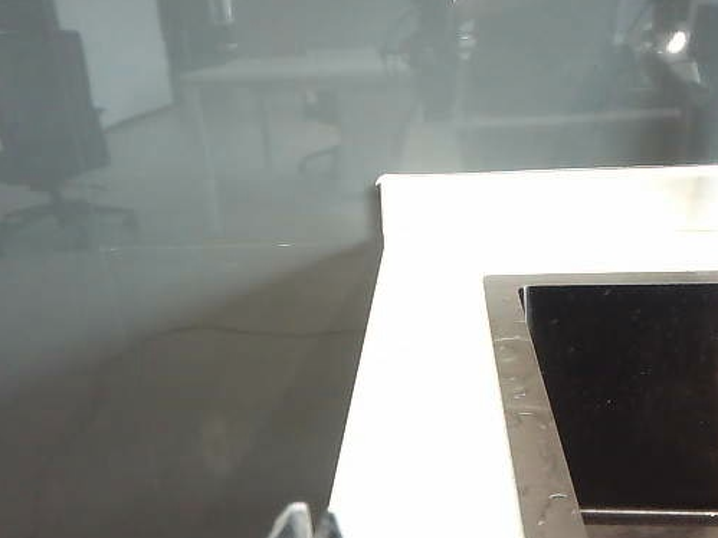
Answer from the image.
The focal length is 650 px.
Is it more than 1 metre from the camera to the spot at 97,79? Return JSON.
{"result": false}

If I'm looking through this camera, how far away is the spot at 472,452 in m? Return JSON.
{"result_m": 0.319}

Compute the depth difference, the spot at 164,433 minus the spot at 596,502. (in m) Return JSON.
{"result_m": 0.224}

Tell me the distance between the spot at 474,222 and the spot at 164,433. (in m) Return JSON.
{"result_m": 0.444}

